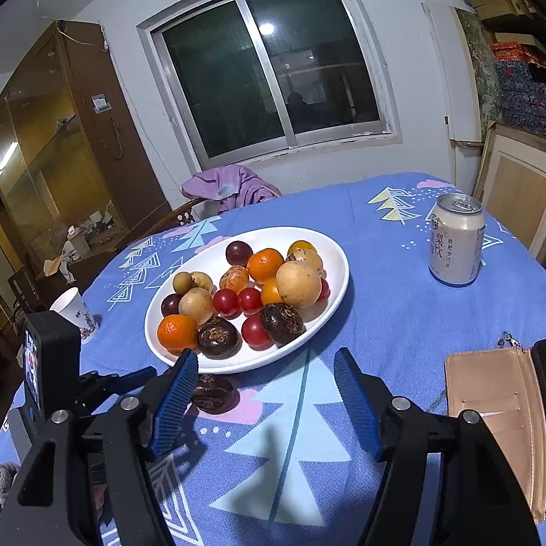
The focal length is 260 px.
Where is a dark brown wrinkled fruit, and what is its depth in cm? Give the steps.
Location: (282, 323)
Edge pixels: (266, 331), (296, 311)
Apparent size = √((296 − 266)² + (331 − 311)²) = 36 px
Real size ≈ 3.2 cm
Depth = focal length × real size / apparent size = 260 × 3.2 / 36 = 23.1 cm
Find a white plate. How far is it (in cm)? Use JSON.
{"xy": [210, 260], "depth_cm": 40.0}
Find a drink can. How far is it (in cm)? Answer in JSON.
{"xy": [458, 219], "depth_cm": 19.6}
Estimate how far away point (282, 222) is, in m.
0.478
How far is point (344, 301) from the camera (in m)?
0.278
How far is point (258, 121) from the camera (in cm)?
123.6
